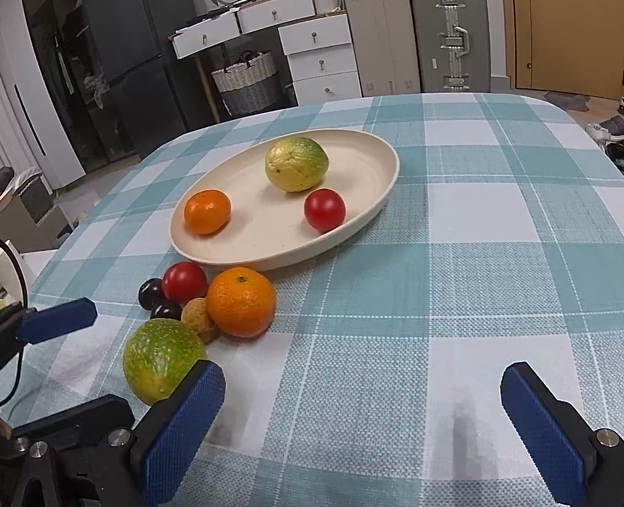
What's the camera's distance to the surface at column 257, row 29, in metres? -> Estimated at 1.563 metres.
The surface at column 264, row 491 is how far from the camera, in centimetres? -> I'd say 12.8 centimetres.
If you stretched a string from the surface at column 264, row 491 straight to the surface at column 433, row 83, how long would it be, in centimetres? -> roughly 196.5 centimetres
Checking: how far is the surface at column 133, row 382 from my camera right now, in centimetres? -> Roughly 14.0 centimetres from the viewpoint.
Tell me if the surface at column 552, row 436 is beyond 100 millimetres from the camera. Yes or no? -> No
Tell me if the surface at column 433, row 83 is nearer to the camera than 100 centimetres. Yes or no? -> No
